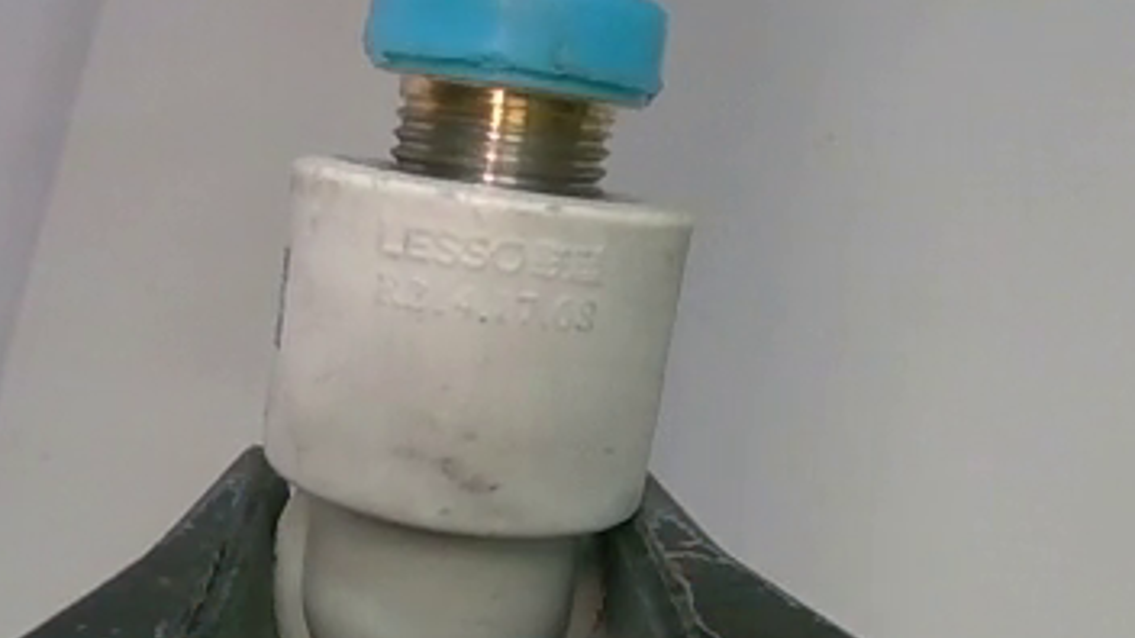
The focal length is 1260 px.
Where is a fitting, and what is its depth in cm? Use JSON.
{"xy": [475, 327], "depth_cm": 11.0}
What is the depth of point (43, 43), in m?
0.80
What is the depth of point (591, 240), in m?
0.11
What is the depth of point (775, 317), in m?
0.43
